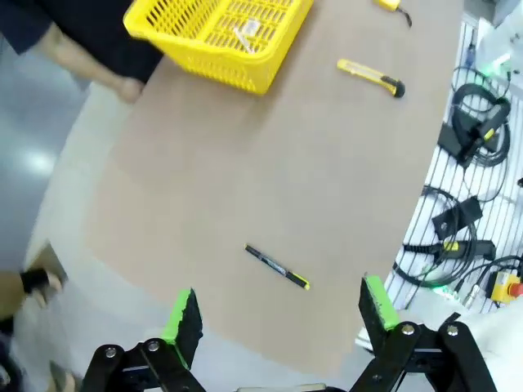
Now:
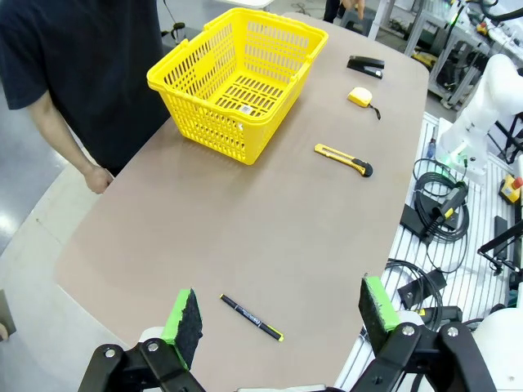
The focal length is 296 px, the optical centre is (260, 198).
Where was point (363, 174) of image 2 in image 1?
[394, 94]
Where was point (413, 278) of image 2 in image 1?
[448, 206]
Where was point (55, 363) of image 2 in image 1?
[106, 295]
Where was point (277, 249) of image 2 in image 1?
[299, 189]
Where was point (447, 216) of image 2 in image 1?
[487, 138]
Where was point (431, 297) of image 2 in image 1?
[466, 229]
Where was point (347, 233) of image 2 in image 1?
[376, 167]
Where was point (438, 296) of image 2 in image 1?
[472, 228]
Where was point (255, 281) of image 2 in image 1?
[277, 226]
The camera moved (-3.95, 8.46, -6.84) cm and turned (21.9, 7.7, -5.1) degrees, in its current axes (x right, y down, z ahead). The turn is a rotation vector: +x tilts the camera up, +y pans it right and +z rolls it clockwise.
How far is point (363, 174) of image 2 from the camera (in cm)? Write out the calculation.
In image 1: (394, 94)
Lens distortion: too large to triangulate
Estimated depth ≈ 64.3 cm
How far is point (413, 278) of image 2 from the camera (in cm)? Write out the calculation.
In image 1: (448, 206)
Lens distortion: too large to triangulate
Estimated depth ≈ 68.7 cm
